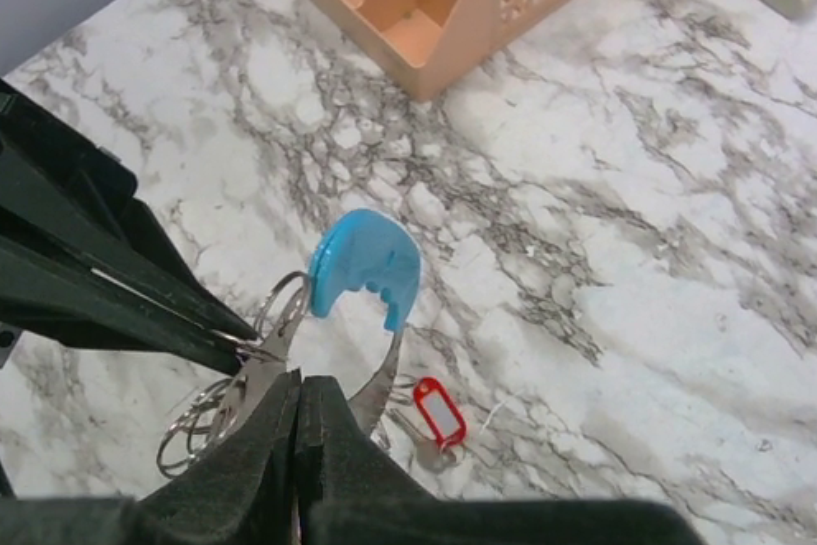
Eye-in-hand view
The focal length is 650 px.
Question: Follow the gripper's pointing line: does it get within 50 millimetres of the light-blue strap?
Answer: yes

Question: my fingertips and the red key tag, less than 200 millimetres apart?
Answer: no

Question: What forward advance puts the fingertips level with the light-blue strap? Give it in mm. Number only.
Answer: 61

